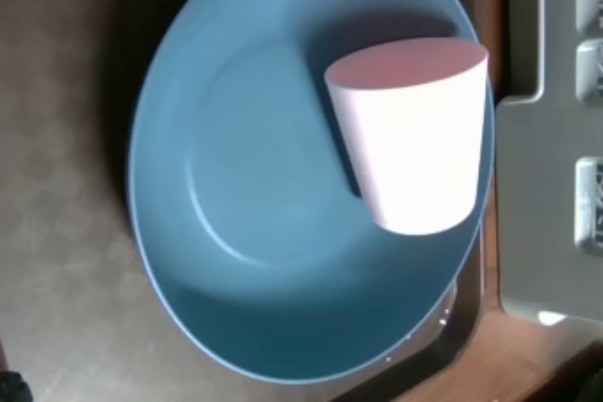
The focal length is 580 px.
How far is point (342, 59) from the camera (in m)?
0.291
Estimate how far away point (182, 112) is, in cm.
25.5
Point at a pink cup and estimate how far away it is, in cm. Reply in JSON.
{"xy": [415, 134], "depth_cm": 25.7}
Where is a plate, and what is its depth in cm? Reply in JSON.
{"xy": [246, 196], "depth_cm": 28.6}
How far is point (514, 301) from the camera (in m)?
0.422
